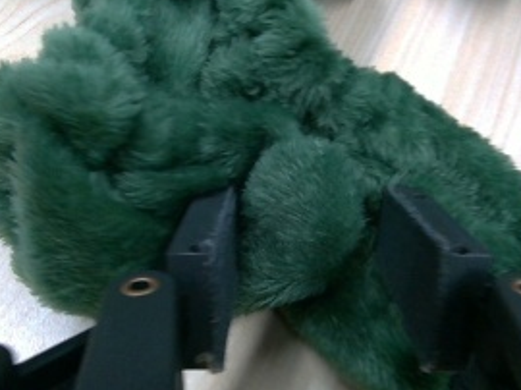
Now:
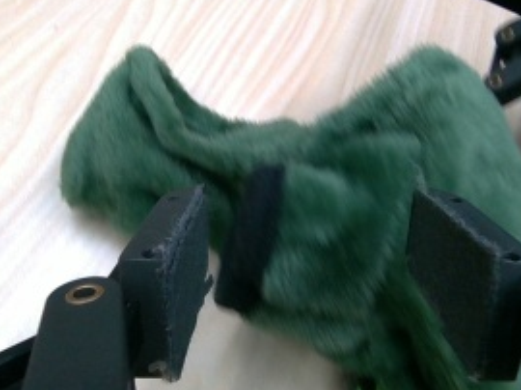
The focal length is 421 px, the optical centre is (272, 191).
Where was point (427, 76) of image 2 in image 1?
moved
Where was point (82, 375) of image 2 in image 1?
on the gripper
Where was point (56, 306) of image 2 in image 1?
on the gripper
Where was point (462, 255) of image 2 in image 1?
on the gripper
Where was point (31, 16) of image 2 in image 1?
out of view
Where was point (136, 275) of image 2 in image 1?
on the gripper
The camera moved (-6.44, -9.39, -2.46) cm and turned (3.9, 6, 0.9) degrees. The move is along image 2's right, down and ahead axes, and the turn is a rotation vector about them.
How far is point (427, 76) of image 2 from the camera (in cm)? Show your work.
Match in image 1: it moved, so can't triangulate
Estimated depth ≈ 13.9 cm
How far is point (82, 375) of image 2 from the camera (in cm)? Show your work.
Match in image 1: it moves with the camera, so can't triangulate
Estimated depth ≈ 5.0 cm
